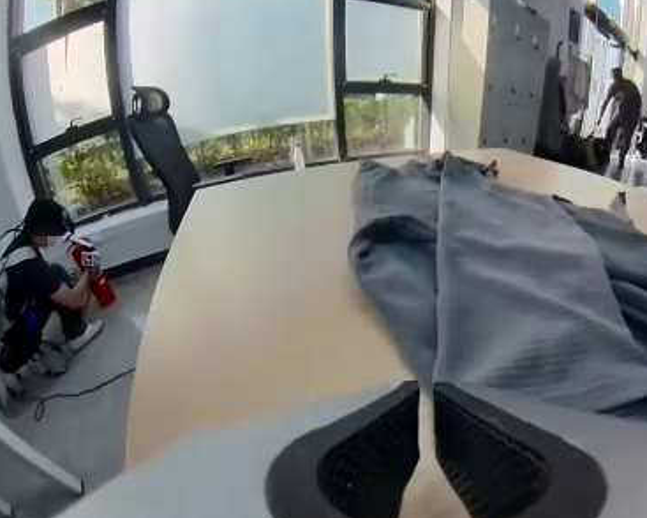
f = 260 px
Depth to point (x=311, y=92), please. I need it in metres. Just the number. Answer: 2.04
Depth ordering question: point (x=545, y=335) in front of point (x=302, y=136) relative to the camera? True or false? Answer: true
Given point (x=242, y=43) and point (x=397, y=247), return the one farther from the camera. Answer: point (x=242, y=43)
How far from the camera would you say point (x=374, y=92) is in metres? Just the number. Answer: 2.11
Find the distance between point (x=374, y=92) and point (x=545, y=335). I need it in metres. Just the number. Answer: 2.52
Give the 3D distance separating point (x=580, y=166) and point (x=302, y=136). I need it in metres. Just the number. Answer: 3.21
